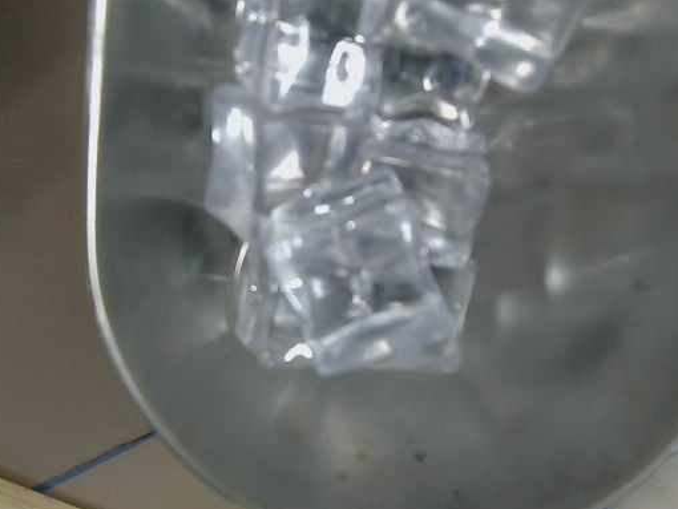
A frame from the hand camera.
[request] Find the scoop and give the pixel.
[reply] (439, 440)
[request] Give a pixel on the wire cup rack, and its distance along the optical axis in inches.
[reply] This image doesn't seem to have a wire cup rack in it.
